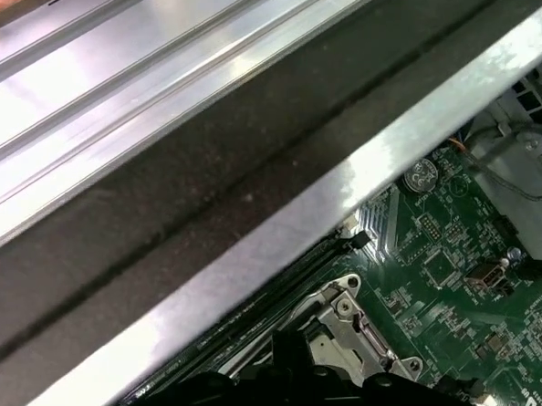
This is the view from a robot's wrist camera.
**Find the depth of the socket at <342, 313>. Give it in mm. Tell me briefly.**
I'd say 183 millimeters.

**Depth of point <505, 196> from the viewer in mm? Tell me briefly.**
It's roughly 227 millimeters from the lens.

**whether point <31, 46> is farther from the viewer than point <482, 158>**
No.

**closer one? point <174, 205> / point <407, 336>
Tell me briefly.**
Point <174, 205> is nearer the lens.

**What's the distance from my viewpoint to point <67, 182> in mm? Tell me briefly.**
196 millimeters or so.

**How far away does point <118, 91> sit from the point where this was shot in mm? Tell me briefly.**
Roughly 205 millimeters from the viewpoint.

